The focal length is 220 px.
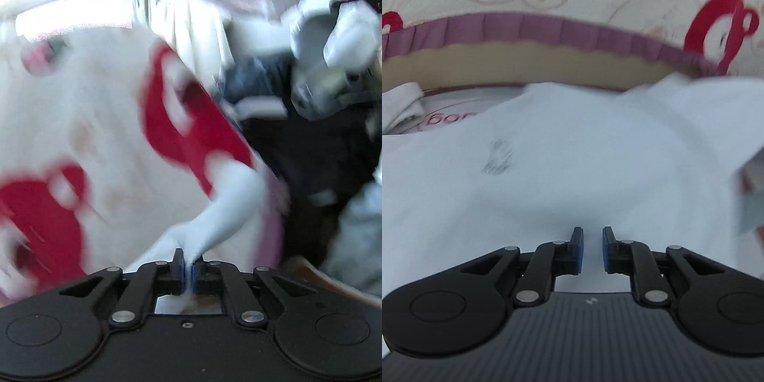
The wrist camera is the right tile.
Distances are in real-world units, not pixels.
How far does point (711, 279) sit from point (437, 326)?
9.1 cm

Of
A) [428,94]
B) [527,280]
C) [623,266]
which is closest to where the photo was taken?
[527,280]

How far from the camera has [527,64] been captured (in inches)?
12.36

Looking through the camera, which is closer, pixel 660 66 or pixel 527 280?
pixel 527 280

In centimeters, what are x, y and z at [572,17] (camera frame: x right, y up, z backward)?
(-0.7, 26.0, -25.2)

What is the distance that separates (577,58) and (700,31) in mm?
234

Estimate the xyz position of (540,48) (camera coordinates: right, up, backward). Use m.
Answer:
(-0.056, 0.227, -0.293)

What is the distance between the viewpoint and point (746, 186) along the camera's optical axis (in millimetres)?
307

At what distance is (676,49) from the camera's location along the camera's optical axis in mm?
296

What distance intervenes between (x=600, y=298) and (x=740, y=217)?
1.033 feet

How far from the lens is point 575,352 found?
0.042 metres

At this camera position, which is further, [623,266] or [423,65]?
[423,65]

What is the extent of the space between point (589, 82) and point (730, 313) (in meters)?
0.390

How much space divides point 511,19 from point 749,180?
50.7cm

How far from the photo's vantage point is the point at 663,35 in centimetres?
27.5

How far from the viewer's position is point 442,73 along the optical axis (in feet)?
0.950

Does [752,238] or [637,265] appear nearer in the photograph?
[637,265]

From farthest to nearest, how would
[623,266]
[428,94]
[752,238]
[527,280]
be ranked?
[428,94], [752,238], [623,266], [527,280]

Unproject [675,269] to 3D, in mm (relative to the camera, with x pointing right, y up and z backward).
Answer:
(42, -33, -78)

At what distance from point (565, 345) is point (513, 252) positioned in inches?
2.25

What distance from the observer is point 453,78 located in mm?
303

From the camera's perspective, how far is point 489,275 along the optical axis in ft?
0.239

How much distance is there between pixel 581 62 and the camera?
12.71 inches
